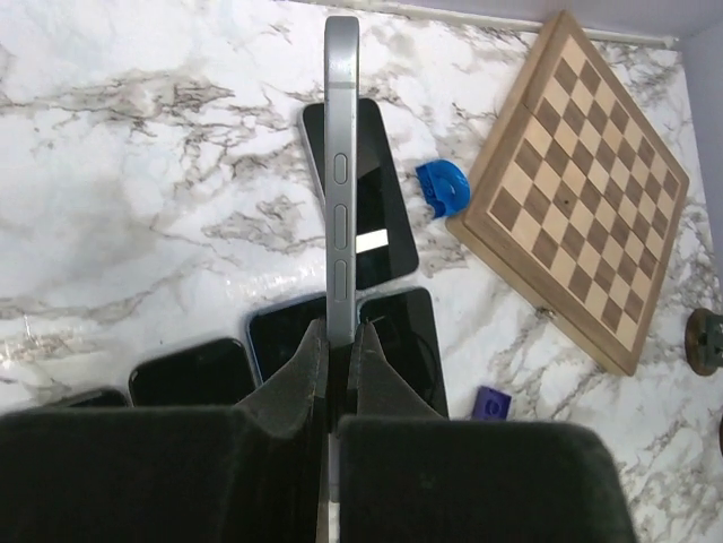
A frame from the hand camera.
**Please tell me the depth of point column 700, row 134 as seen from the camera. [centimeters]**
It's about 65.0 centimeters away.

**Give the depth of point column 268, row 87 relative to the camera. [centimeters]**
32.2 centimeters from the camera.

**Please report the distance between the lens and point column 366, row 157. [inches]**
About 13.7 inches from the camera.

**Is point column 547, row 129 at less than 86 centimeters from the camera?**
yes

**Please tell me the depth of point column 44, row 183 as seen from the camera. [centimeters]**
25.2 centimeters.

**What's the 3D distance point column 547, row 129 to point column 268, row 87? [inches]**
Just about 10.8 inches.

